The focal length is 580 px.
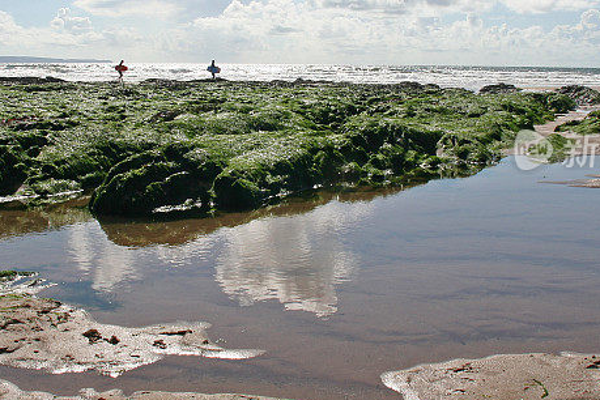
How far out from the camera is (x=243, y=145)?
426 inches

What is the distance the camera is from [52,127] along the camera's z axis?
1263cm

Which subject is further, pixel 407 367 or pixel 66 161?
pixel 66 161

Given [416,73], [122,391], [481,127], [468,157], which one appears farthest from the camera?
[416,73]

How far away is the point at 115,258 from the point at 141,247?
44 centimetres

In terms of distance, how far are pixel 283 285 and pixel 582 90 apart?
105 feet

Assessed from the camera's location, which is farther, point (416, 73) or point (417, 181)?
point (416, 73)

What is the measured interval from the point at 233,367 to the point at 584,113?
84.0 ft

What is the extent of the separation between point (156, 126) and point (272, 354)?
385 inches

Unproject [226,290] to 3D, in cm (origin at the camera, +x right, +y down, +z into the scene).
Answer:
(-67, 82, 539)

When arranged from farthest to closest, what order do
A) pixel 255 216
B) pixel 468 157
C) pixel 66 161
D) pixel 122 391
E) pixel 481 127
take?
pixel 481 127, pixel 468 157, pixel 66 161, pixel 255 216, pixel 122 391

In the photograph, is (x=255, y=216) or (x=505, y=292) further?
(x=255, y=216)

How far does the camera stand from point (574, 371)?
3889 mm

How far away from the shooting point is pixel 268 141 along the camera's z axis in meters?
11.2

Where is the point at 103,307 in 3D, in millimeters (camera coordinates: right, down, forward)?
(-1682, 914, 5031)

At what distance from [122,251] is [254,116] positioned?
779cm

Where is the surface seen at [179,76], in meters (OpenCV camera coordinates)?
(-13.43, -13.81, 63.56)

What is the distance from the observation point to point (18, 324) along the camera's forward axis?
4.56m

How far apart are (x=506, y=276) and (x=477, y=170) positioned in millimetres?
6733

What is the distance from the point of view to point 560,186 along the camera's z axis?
33.6 feet

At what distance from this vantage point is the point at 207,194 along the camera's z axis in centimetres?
881

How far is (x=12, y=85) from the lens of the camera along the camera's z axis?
90.0 feet

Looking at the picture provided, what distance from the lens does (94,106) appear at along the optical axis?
1668 centimetres
